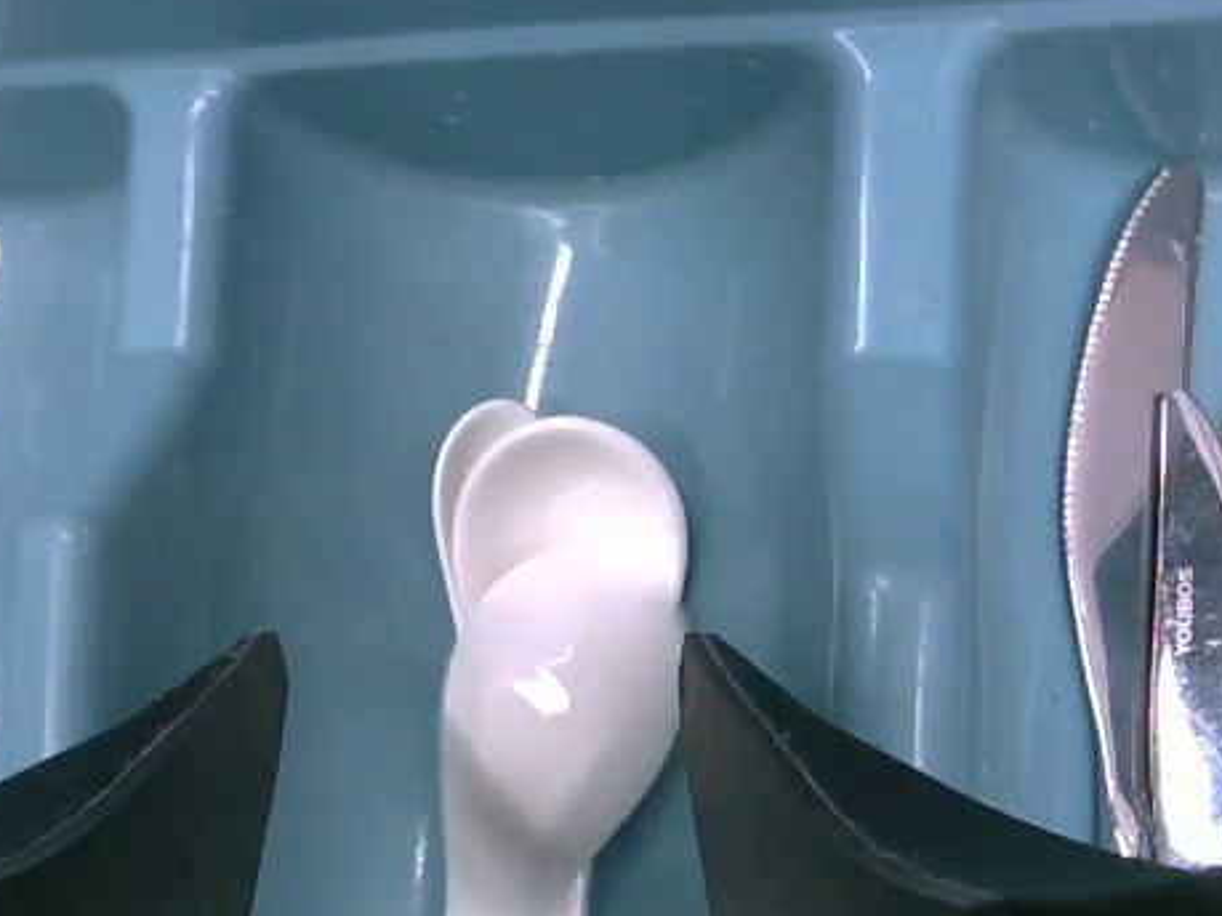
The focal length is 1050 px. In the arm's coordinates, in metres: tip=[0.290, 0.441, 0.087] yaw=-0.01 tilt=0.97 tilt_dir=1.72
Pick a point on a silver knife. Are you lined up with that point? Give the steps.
Silver knife: at (1138, 331)
Spot straight below the gripper: (546, 646)
Gap right in the image ≈ 0.104 m
Gap up in the image ≈ 0.054 m
Image right, in the arm's axes = (cos(yaw), sin(yaw)) = (cos(-0.01), sin(-0.01)) = (1.000, -0.010)
Image up, in the arm's axes = (-sin(yaw), cos(yaw)) = (0.010, 1.000)
Move = gap right × image right + gap up × image up = 0.104 × (1.000, -0.010) + 0.054 × (0.010, 1.000) = (0.105, 0.053) m
Target = tip + move = (0.290, 0.441) + (0.105, 0.053) = (0.395, 0.494) m
Distance to move = √(0.105² + 0.053²) = 0.118 m
Lined up (within 0.02 m)? 0.118 ≥ 0.02, so no
